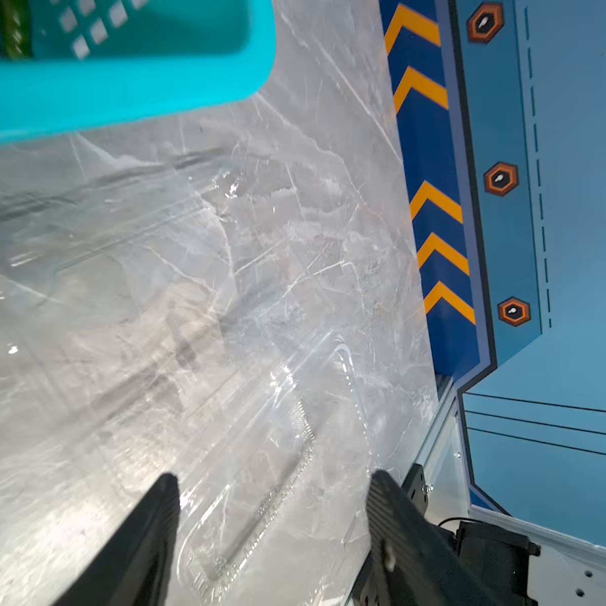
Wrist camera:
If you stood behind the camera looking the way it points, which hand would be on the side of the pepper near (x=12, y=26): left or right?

Left

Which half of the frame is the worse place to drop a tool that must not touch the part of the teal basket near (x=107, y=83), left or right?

Left

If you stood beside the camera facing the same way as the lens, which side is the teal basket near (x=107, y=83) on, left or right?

Left

